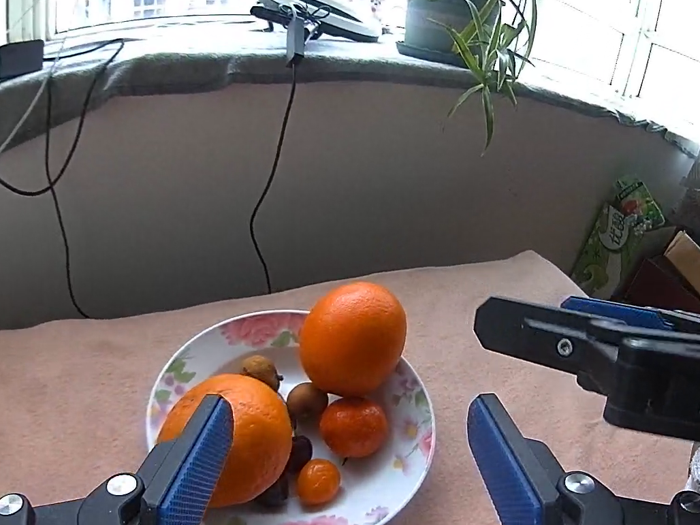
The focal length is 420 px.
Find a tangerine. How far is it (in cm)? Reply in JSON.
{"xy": [353, 423], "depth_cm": 23.6}
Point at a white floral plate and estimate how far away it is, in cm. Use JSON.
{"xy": [379, 485], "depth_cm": 22.3}
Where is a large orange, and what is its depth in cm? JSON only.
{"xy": [353, 331], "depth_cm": 24.2}
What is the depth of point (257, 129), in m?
0.408
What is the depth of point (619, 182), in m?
0.700
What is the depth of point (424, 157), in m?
0.512
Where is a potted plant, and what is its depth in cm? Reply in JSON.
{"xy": [474, 15], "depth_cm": 35.9}
